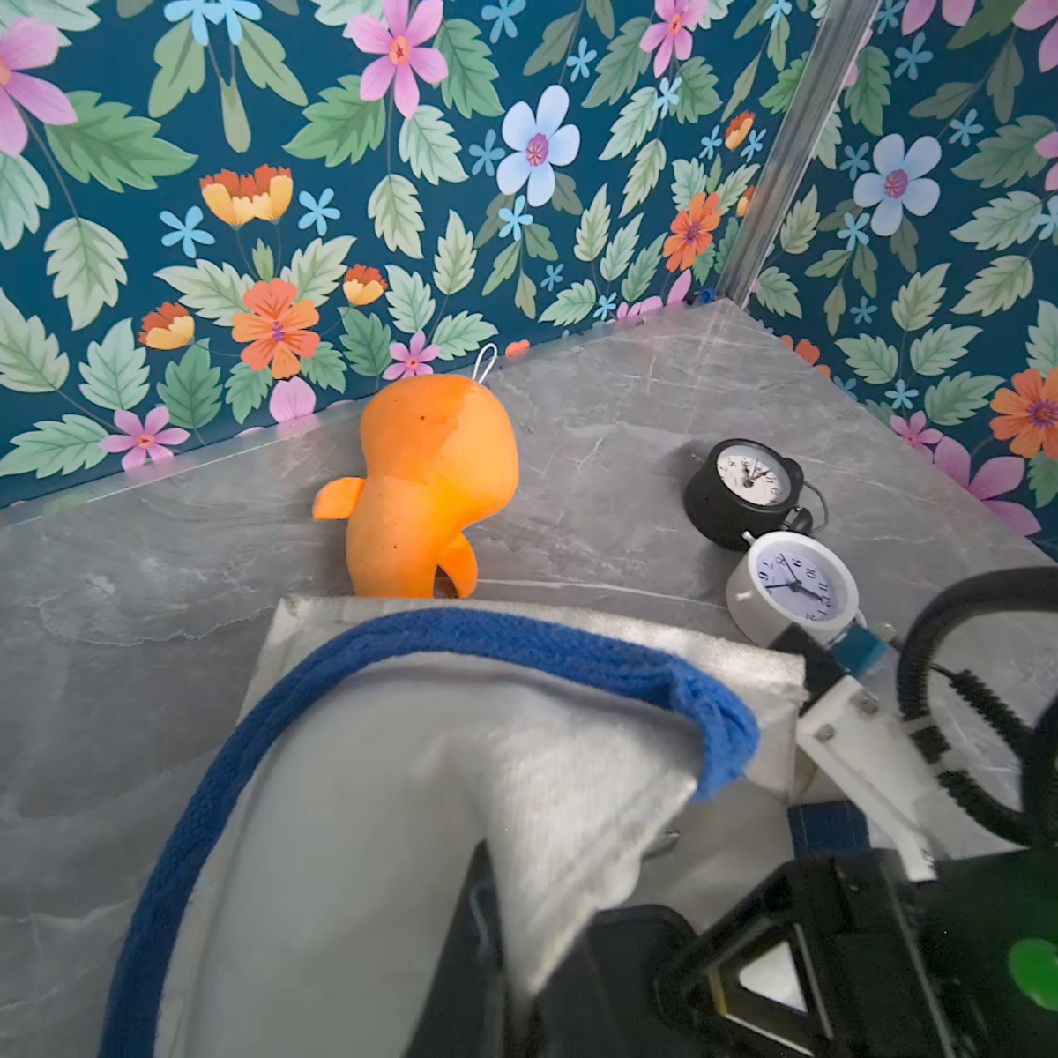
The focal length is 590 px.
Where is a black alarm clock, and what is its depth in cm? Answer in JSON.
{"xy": [744, 487], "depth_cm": 48.9}
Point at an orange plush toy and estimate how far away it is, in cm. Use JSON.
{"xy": [439, 443], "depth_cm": 41.0}
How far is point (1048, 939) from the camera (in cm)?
15.2
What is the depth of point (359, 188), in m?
0.447
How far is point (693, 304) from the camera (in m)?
0.753
